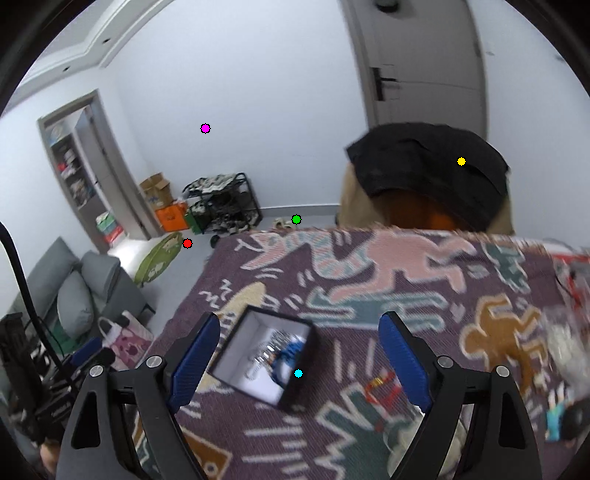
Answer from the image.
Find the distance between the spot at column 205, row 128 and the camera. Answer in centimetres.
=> 158 centimeters
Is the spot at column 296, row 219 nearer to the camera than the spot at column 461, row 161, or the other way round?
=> the spot at column 461, row 161
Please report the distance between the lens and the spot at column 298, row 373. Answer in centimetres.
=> 24 centimeters
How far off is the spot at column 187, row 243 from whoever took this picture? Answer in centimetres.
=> 212 centimeters
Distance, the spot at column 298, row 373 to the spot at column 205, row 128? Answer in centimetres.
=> 196 centimeters
